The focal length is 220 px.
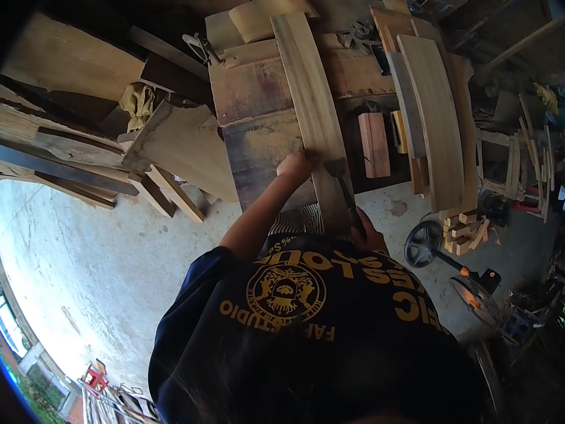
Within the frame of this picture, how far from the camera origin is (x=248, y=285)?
224mm

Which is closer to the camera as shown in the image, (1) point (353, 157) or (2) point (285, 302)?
(2) point (285, 302)

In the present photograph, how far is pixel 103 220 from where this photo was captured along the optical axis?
1.35 meters

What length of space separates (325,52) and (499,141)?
5.063 ft

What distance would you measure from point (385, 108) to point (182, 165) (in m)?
0.81

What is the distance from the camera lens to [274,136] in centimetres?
56.0

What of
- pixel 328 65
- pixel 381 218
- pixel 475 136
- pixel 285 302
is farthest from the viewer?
pixel 381 218

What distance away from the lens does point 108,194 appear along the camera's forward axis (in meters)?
1.25

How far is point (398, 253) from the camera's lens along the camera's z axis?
1.49m

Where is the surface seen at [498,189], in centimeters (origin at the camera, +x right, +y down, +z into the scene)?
(170.2, -18.7, 105.9)

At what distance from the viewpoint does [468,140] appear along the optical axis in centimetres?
52.6

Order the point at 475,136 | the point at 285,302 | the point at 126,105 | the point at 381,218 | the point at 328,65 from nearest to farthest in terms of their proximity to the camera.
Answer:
the point at 285,302 → the point at 328,65 → the point at 475,136 → the point at 126,105 → the point at 381,218

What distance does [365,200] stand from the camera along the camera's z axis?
138.4cm

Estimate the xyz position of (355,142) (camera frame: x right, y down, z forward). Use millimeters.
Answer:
(205, -199, 569)

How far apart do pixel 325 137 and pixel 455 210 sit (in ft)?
1.84

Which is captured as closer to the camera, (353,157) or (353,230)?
(353,230)

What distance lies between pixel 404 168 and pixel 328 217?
28.0 centimetres

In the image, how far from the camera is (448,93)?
0.41 metres

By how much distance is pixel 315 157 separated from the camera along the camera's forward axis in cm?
54.5

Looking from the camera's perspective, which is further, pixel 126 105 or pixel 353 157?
pixel 126 105

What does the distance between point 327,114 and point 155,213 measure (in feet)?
4.46

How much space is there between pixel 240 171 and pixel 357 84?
0.42m

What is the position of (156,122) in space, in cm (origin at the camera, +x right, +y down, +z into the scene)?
(-42.9, -29.8, 59.6)
